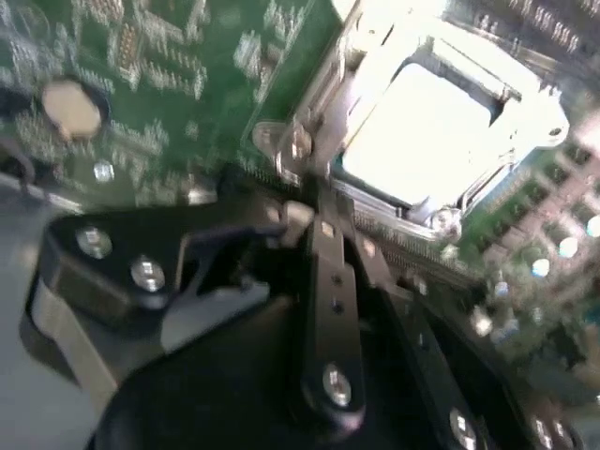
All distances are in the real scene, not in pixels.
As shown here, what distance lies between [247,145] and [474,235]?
110mm

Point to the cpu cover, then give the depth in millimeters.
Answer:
[370,70], 121 millimeters

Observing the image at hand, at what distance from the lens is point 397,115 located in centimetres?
12.9

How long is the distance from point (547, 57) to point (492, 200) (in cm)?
5.8

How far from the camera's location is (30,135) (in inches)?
5.71

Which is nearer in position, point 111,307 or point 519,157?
point 111,307

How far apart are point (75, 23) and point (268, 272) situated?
103 mm

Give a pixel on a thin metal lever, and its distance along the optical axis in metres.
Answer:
(314, 103), 0.129 metres

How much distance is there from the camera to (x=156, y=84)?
132 millimetres

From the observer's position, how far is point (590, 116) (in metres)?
0.135

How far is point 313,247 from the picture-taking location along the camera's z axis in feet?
0.330

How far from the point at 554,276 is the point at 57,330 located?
0.684ft

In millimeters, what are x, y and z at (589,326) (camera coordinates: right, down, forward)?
(160, 57, 202)

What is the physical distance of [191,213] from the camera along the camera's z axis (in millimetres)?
92

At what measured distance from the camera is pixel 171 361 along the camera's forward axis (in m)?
0.060

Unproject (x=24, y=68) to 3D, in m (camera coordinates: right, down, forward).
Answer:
(-0.097, -0.055, 0.130)

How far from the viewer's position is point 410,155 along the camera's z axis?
13.8cm

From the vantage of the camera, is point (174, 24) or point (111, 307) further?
point (174, 24)

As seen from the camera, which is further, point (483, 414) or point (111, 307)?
point (483, 414)
